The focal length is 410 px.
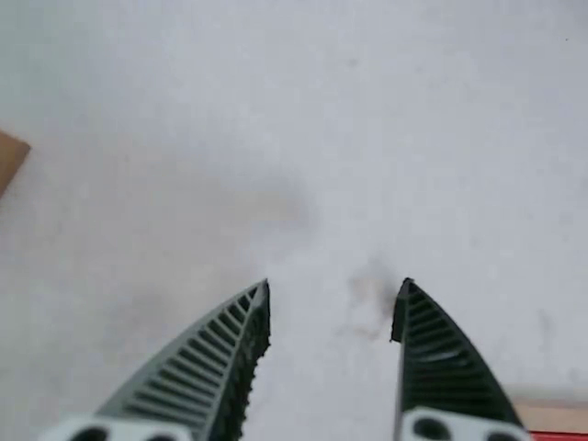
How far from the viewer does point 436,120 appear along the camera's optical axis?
7.09 inches

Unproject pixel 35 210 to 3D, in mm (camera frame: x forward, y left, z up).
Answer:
(145, 90, 3)

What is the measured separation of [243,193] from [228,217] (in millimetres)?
11

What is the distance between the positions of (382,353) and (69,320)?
0.115 meters

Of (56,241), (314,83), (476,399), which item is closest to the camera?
(476,399)

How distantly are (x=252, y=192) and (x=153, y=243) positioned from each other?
4.1 centimetres

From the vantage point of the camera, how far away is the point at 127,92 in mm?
156

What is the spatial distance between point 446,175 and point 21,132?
0.165 metres

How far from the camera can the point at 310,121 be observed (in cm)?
16.9

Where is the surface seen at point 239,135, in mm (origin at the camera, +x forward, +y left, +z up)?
(163, 21, 33)

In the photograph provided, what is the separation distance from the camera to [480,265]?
0.176m

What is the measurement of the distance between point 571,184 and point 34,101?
225 millimetres

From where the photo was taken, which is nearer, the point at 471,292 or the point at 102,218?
the point at 102,218

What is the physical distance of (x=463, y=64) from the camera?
186mm

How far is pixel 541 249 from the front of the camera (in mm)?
183

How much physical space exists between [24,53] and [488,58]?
7.49 inches

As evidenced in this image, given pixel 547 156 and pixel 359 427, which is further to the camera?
pixel 547 156

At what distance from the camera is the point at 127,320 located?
0.482 ft

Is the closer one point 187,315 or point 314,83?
point 187,315

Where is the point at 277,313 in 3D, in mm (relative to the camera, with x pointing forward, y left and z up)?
(157, 6, -35)

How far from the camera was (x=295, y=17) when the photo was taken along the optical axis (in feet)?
0.567

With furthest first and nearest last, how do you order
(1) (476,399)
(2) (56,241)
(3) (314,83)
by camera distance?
1. (3) (314,83)
2. (2) (56,241)
3. (1) (476,399)

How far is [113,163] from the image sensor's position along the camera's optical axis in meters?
0.152
